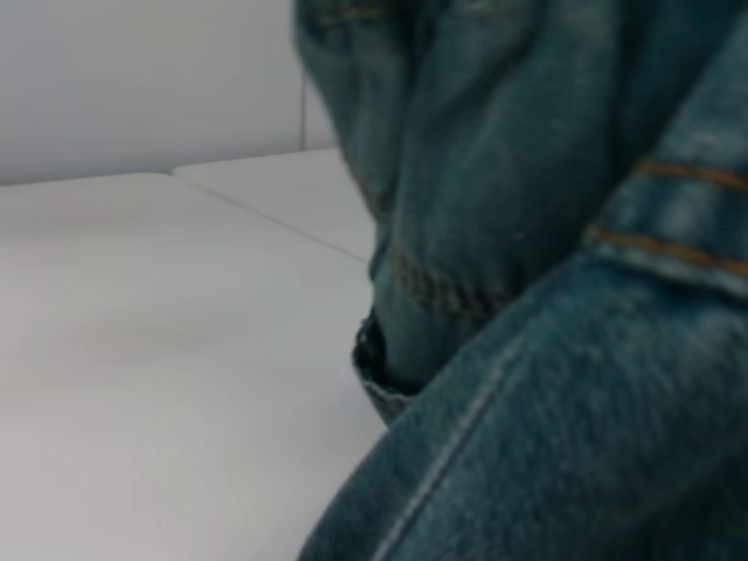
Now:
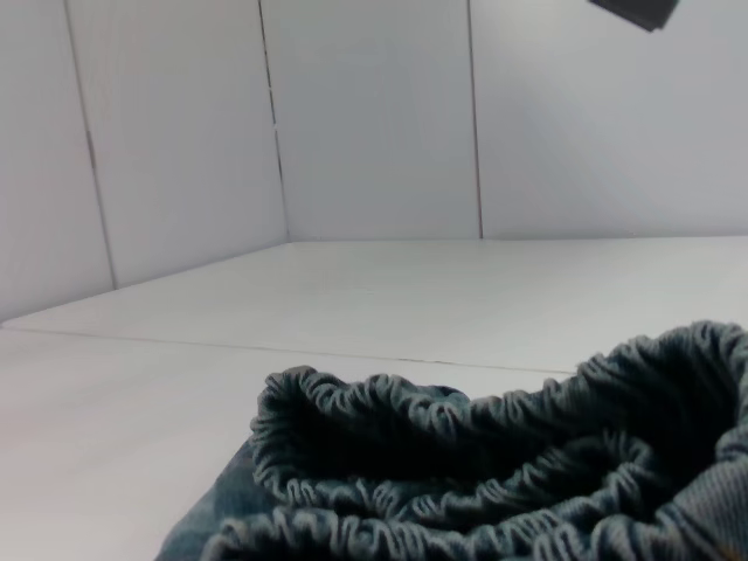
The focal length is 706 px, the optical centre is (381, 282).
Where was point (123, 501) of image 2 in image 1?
out of view
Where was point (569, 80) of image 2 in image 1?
out of view
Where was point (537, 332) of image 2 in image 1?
out of view
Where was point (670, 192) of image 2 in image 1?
out of view
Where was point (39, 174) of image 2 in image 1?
out of view
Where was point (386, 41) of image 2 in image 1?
out of view
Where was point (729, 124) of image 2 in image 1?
out of view
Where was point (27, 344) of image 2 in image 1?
[199, 211]
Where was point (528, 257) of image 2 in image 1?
out of view
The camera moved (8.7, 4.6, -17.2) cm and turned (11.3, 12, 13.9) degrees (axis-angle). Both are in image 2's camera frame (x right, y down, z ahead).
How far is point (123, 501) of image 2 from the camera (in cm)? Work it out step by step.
Same point in image 1: out of view, so can't triangulate
Depth ≈ 36.6 cm
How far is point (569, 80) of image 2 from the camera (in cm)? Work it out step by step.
Same point in image 1: out of view, so can't triangulate
Depth ≈ 100.7 cm
